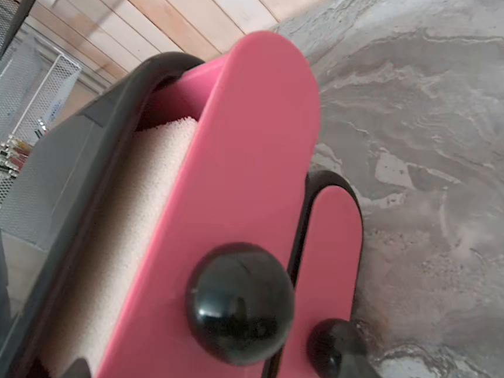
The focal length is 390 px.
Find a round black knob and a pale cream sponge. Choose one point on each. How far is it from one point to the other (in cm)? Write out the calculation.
Round black knob: at (241, 292), depth ≈ 10.4 cm
Pale cream sponge: at (85, 316), depth ≈ 14.1 cm
Offset across the image ≈ 5.8 cm
Depth offset = 14.1 − 10.4 = 3.7 cm
Total distance = √(offset across the image² + depth offset²) = √(5.8² + 3.7²) = 6.9 cm
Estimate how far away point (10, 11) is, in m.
0.704
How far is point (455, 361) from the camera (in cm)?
19.6
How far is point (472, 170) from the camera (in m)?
0.234
